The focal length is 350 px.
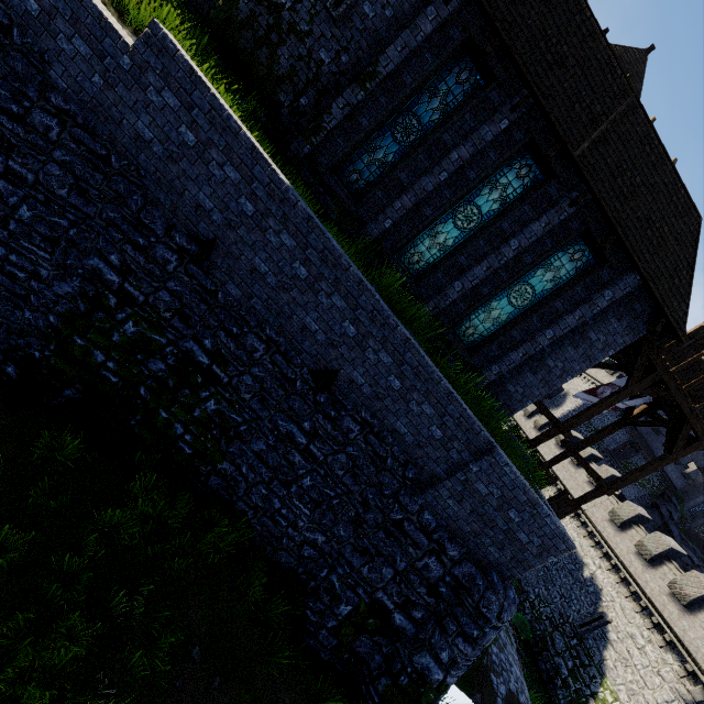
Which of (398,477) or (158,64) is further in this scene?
(398,477)

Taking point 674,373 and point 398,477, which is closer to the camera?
point 398,477

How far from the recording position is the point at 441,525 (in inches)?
331

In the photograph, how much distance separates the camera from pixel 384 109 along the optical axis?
9555 millimetres

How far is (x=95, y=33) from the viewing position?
585cm

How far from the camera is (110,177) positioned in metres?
6.47

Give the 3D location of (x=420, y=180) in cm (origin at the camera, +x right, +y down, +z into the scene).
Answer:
(194, -483, 994)

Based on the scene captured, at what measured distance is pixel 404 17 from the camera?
9.16m

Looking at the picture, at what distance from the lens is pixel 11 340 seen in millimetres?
6883

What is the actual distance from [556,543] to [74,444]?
10.6 m

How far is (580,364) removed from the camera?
38.5ft

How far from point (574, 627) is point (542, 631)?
2.23 metres

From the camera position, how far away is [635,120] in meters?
10.5

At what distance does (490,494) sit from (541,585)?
27260mm

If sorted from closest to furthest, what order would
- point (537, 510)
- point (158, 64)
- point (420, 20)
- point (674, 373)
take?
1. point (158, 64)
2. point (537, 510)
3. point (420, 20)
4. point (674, 373)

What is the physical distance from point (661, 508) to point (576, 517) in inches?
1342

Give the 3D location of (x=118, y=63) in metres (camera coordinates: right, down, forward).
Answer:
(-3.96, -4.89, 5.96)

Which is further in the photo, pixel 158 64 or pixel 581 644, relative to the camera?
pixel 581 644

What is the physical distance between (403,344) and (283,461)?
3.70m

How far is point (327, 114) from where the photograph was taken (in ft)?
31.4

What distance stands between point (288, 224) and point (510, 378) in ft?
30.2

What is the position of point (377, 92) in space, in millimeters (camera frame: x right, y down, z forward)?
(701, -7020, 9539)

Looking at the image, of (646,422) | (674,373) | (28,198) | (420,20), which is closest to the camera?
(28,198)
